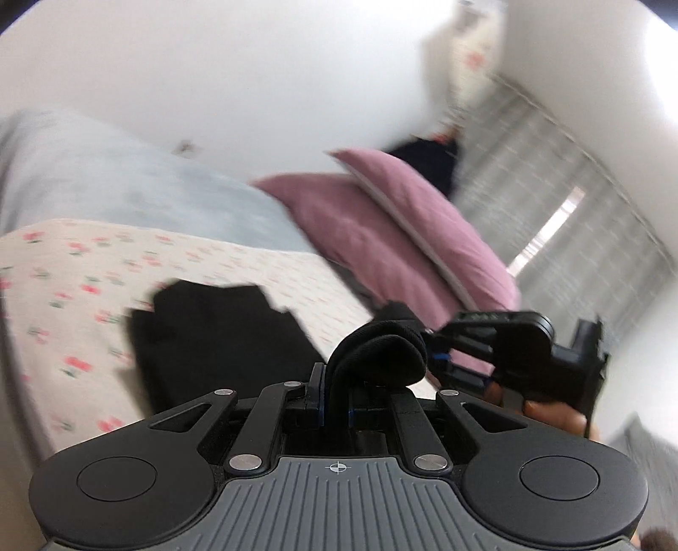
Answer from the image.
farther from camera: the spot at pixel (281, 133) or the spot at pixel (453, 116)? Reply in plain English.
The spot at pixel (453, 116) is further away.
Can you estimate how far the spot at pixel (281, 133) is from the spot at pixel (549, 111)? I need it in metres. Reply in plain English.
It's about 2.52 meters.
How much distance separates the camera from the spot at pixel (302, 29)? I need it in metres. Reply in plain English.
Roughly 0.99 meters from the viewpoint.
